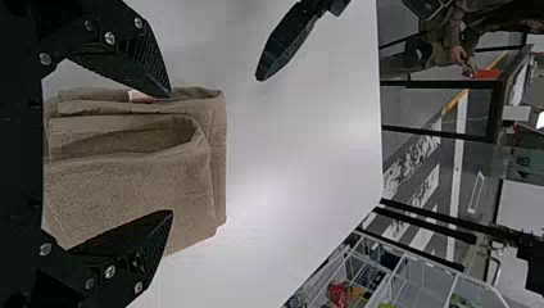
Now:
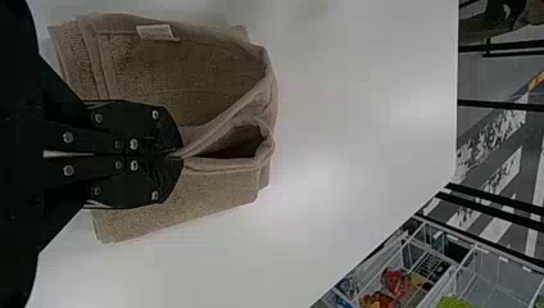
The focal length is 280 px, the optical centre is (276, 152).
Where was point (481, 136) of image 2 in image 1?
[408, 155]
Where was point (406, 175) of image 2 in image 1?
[342, 200]
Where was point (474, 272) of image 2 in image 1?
[404, 279]
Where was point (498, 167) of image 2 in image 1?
[422, 182]
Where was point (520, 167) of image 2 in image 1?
[439, 181]
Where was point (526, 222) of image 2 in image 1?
[446, 231]
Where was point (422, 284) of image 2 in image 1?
[363, 293]
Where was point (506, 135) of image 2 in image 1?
[427, 154]
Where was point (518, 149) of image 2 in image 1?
[437, 166]
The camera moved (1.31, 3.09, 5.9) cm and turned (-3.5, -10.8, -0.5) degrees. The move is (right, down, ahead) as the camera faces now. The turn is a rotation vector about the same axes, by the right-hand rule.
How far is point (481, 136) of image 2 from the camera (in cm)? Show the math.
Same point in image 1: (408, 155)
Lens distortion: small
Without the rotation = (408, 155) rotated by (3.5, 10.8, 0.5) degrees = (480, 139)
Shift in y = 139 - 136 = 3 px, too small to triangulate
Depth ~ 283.4 cm
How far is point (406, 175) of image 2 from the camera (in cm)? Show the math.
Same point in image 1: (342, 200)
Lens distortion: small
Without the rotation = (342, 200) rotated by (3.5, 10.8, 0.5) degrees = (400, 186)
Shift in y = 186 - 175 = 11 px
Pixels from centre = 186 - 152 = 34 px
Depth = (focal length * move down - pixels from centre * move ahead) / shift = (280 * 3.09 - 34 * 5.9) / 11 = (865.2 - 200.6) / 11 = 664.6 / 11 = 60.4 cm
